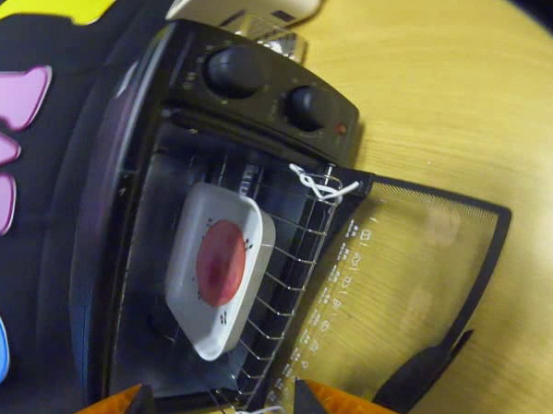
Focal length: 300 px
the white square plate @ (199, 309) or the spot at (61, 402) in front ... the white square plate @ (199, 309)
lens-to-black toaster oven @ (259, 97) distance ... 0.180 m
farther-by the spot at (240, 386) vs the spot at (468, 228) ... 0.058 m
